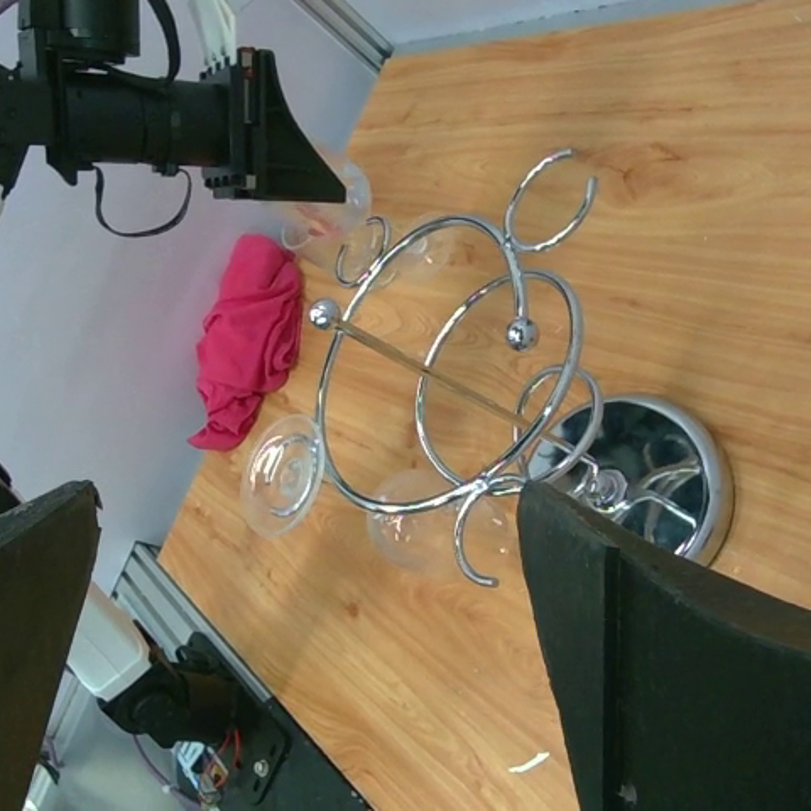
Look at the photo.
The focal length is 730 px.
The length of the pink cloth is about 258 millimetres.
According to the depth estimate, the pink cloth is 856 millimetres from the camera.
